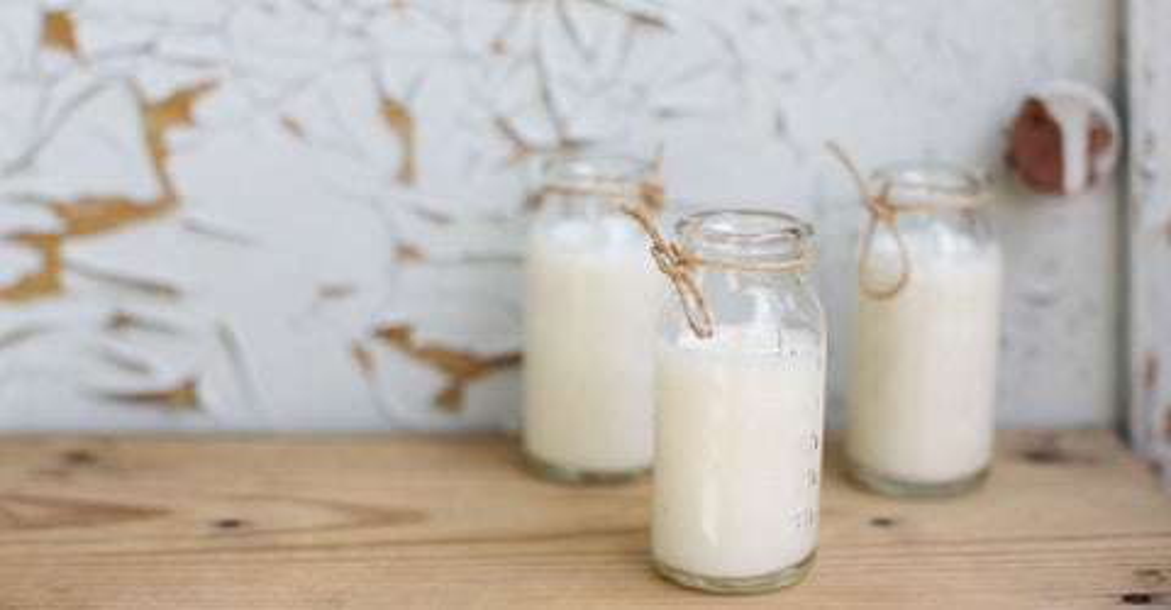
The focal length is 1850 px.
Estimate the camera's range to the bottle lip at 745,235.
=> 674 millimetres
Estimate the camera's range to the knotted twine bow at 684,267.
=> 681 millimetres
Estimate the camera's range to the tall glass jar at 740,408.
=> 672 millimetres
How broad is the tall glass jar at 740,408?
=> 59 millimetres
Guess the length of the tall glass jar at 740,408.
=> 139 millimetres
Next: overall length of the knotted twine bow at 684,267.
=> 73 millimetres
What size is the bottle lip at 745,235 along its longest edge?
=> 49 millimetres
